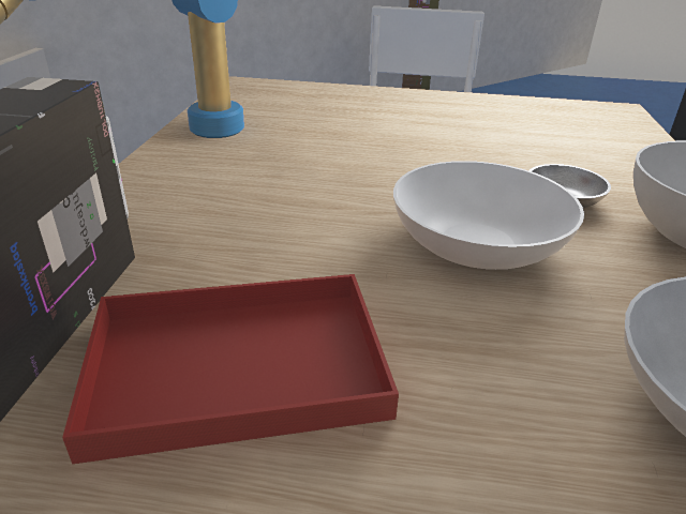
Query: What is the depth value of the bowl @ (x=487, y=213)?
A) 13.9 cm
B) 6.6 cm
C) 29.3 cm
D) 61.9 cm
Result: D) 61.9 cm
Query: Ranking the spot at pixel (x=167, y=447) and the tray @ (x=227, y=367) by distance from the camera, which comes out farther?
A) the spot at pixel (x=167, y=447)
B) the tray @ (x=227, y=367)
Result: B) the tray @ (x=227, y=367)
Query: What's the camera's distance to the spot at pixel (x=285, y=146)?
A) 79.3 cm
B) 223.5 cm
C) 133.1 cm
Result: A) 79.3 cm
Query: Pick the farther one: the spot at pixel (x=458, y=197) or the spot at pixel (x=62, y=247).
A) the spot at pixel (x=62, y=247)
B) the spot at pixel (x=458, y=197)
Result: B) the spot at pixel (x=458, y=197)
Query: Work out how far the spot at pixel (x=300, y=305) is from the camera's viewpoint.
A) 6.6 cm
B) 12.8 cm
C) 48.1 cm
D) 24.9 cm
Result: C) 48.1 cm
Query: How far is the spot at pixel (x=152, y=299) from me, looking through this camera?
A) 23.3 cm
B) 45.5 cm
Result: B) 45.5 cm
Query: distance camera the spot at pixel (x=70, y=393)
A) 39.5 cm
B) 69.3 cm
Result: A) 39.5 cm
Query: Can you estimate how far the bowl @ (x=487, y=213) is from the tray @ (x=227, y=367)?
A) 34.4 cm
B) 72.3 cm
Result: A) 34.4 cm
